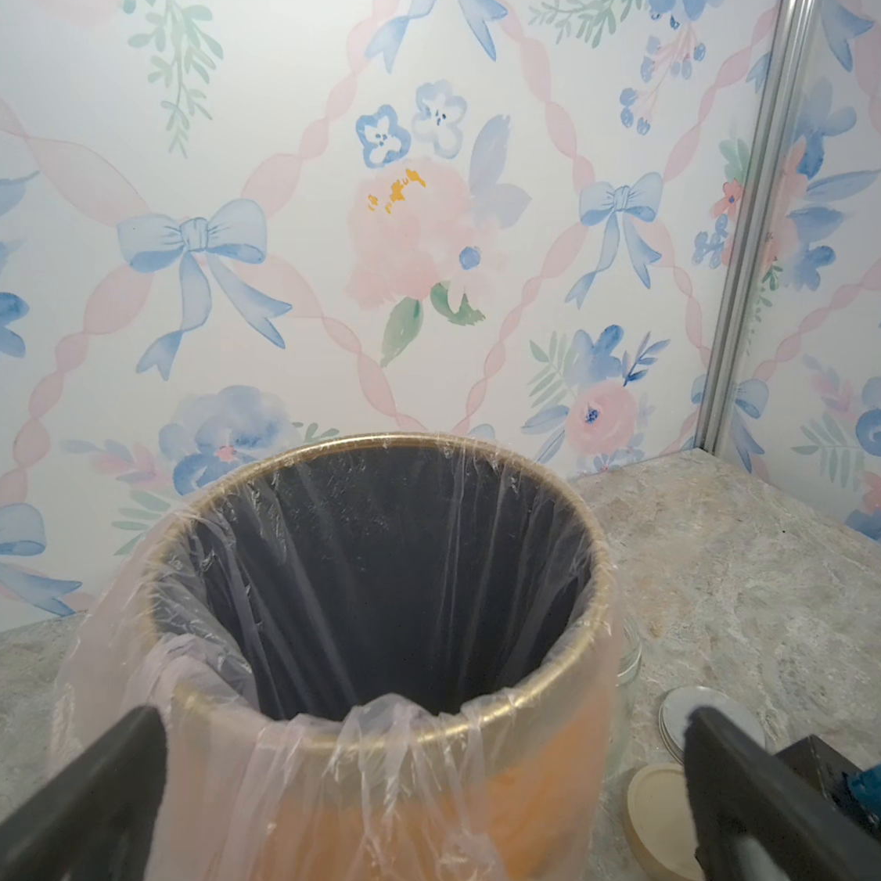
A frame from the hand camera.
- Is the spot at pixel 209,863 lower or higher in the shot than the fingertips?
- The spot at pixel 209,863 is lower in the shot.
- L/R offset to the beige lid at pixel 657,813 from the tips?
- About 0.164 m right.
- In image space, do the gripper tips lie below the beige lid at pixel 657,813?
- No.
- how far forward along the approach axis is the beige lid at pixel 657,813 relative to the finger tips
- That'd be 0.163 m.
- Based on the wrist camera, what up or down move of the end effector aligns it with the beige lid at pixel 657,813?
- A correction of 0.322 m down.
